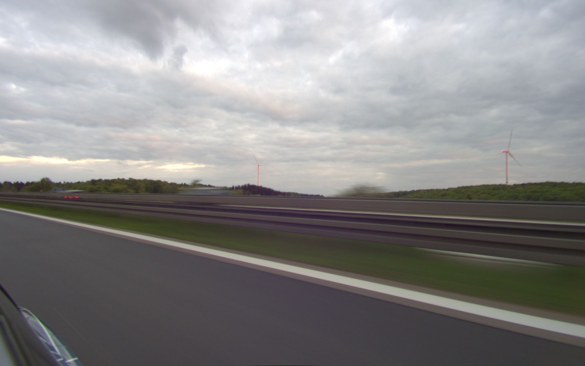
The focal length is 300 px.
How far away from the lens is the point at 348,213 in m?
8.36

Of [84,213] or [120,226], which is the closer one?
[120,226]

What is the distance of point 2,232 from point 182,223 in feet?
21.4

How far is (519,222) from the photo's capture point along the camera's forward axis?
5.98m

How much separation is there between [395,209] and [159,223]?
882 centimetres

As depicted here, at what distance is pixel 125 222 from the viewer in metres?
11.9

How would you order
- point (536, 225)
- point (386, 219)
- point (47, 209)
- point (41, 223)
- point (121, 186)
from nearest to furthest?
point (536, 225)
point (386, 219)
point (41, 223)
point (47, 209)
point (121, 186)

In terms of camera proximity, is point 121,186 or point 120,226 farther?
point 121,186

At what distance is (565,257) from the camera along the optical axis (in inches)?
146

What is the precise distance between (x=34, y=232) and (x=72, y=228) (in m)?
1.11

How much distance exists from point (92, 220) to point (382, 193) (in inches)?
791

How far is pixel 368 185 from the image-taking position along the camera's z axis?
26872mm

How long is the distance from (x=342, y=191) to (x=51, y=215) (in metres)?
19.7

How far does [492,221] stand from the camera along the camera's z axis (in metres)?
6.23

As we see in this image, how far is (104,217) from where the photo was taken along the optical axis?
14.2 m

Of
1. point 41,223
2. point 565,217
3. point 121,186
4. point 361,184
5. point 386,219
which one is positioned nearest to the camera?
point 565,217

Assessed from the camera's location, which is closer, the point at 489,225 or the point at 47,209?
the point at 489,225

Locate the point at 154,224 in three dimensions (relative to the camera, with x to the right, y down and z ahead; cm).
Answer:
(-483, 150, 1099)

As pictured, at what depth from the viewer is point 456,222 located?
6317 millimetres

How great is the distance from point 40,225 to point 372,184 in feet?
73.8

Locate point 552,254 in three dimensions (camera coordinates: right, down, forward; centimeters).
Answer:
(331, 88, 380)

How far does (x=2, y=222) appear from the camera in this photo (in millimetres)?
14163

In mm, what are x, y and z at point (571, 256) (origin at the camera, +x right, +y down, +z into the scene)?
(3430, 878, 3681)
